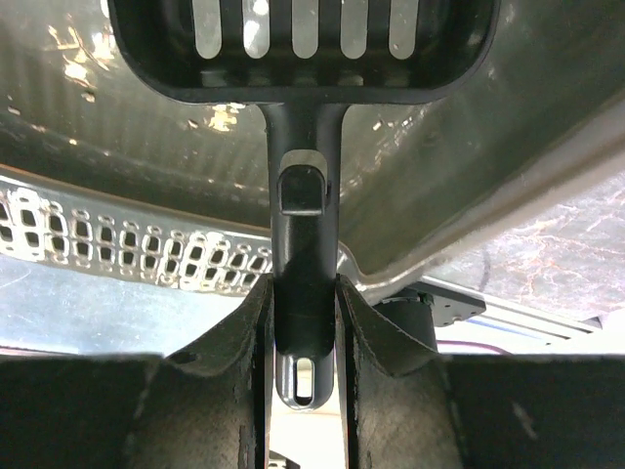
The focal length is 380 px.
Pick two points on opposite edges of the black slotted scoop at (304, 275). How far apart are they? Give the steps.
Actual size ~ 11.2 cm
Edge pixels: (304, 54), (304, 407)
Size in pixels = 407 - 54 = 353 px
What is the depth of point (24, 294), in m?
0.397
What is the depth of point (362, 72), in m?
0.104
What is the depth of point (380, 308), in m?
0.367
